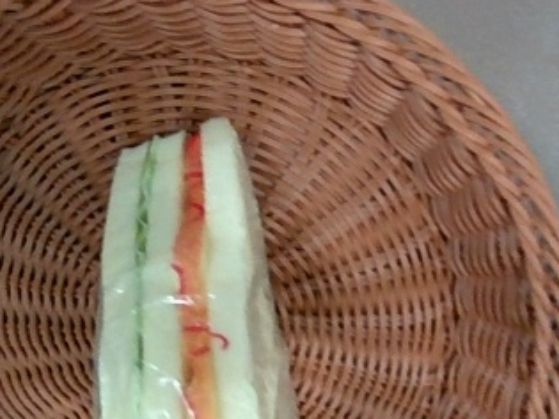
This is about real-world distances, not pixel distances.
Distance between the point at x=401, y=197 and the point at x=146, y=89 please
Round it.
It's about 11 cm.

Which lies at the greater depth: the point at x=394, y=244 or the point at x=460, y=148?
That would be the point at x=394, y=244.

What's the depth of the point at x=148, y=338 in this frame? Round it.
It's roughly 21 cm from the lens.

